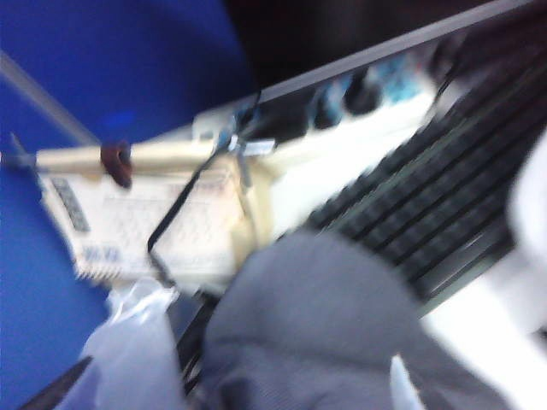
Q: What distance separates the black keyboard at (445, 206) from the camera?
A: 0.345 meters
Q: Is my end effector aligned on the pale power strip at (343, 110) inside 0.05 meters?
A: nope
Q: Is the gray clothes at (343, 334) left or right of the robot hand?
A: right
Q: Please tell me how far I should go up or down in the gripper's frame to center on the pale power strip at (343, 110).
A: down by 0.035 meters
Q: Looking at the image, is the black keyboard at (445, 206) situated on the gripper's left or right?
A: right
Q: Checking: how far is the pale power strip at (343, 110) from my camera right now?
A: 0.425 meters
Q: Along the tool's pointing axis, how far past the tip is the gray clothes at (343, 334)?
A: 0.119 meters
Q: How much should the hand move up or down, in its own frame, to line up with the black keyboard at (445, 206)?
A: down by 0.088 meters
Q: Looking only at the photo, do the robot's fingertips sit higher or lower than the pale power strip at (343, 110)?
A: lower
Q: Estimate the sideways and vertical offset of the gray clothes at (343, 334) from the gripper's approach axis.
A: right by 0.049 meters, then down by 0.119 meters
